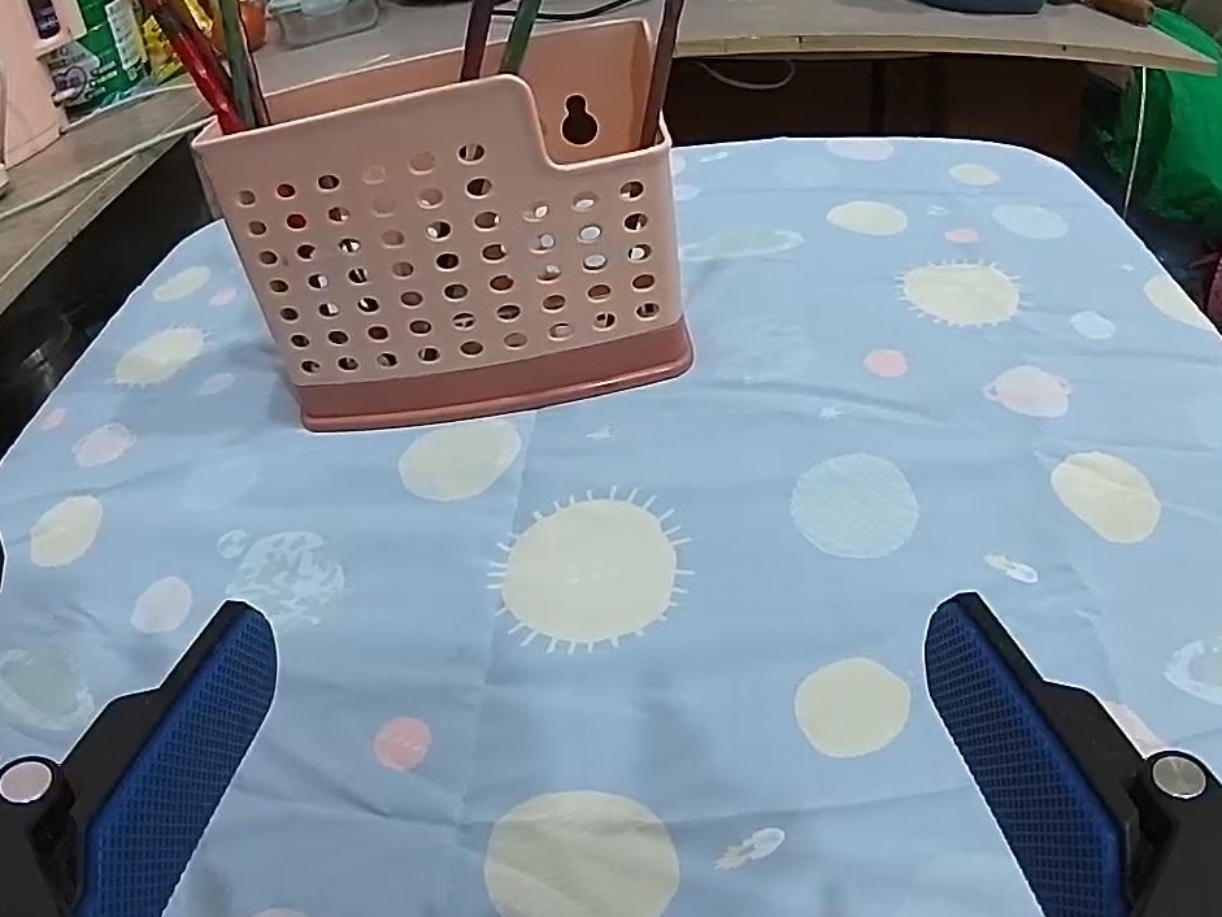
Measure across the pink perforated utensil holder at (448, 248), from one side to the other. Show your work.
Actual size ≈ 16.1 cm
Edges: (415, 57), (486, 413)
Apparent size = sqrt((486 - 415)^2 + (413 - 57)^2) = 363 px
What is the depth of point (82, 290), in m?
0.671
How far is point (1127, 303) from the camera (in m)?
0.358
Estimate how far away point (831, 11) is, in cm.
76.8
